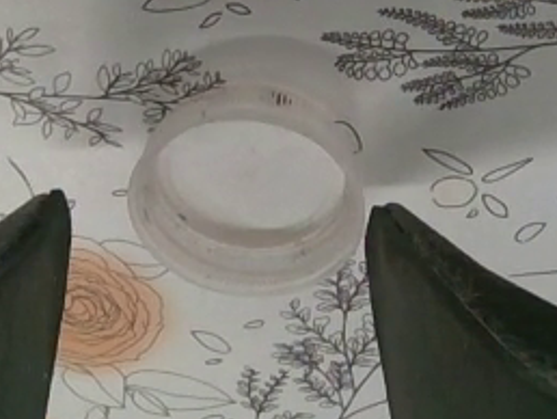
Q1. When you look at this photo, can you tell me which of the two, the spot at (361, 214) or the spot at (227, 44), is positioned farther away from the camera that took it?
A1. spot at (361, 214)

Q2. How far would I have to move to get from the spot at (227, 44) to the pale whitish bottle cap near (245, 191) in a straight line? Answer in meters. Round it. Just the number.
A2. 0.03

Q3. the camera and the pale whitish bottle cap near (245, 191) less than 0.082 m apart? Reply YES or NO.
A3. NO

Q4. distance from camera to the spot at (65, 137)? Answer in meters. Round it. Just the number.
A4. 0.16

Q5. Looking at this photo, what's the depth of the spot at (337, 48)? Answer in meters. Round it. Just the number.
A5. 0.14

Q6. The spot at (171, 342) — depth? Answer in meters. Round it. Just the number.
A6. 0.19

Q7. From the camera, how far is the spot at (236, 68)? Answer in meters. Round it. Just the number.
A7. 0.14

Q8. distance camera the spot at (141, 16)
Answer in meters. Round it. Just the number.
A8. 0.14

